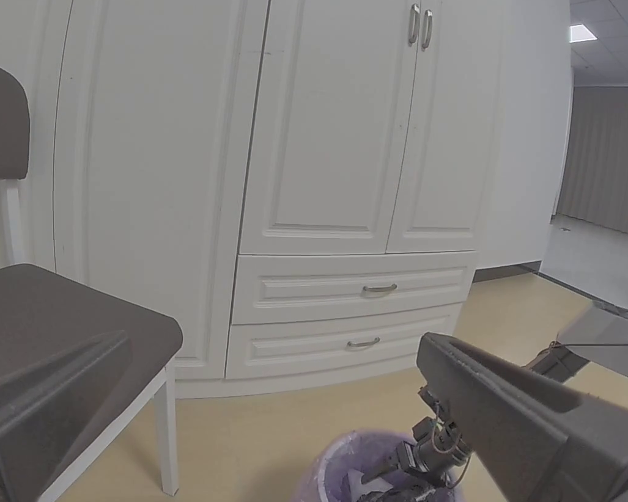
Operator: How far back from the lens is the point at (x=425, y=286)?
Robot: 97.4 cm.
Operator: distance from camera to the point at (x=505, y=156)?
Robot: 175.7 cm.
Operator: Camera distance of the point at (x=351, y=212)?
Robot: 78.2 cm.
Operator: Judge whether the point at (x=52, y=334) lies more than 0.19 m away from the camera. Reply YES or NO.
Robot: YES.
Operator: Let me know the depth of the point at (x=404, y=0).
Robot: 62.9 cm.
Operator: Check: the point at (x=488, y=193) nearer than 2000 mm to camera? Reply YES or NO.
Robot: YES.
